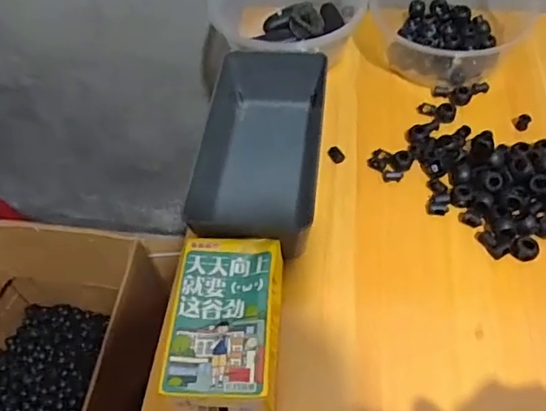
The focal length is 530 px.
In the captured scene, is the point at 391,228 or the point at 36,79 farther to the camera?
the point at 36,79

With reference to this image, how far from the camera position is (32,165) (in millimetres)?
939

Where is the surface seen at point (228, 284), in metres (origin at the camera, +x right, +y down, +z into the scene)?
(-0.029, 0.051, 0.344)

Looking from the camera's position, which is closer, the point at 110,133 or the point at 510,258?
the point at 510,258

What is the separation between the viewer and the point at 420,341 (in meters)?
0.353

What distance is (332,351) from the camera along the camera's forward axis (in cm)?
35.3

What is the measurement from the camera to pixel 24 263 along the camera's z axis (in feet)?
2.732

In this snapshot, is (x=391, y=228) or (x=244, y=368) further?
(x=391, y=228)

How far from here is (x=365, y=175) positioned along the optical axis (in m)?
0.438

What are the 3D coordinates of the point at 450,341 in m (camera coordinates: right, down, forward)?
(0.117, 0.090, 0.352)

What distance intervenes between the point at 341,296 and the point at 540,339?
13.1 cm

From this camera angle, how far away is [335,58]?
517 millimetres

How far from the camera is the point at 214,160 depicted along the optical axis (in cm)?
43.0

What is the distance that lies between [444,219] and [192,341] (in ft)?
0.692

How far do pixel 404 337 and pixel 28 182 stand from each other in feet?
2.771

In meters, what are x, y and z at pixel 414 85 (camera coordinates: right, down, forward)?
(0.132, -0.112, 0.498)

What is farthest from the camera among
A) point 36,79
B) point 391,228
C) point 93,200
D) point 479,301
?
point 93,200

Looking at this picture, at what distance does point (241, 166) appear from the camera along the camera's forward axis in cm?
46.8

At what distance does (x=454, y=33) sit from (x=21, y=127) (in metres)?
0.675

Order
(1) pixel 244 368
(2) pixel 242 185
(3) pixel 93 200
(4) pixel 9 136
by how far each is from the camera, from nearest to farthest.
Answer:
(1) pixel 244 368
(2) pixel 242 185
(4) pixel 9 136
(3) pixel 93 200

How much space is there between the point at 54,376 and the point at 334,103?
2.091 feet

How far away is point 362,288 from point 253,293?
0.087 metres

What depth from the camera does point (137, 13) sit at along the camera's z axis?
636 millimetres
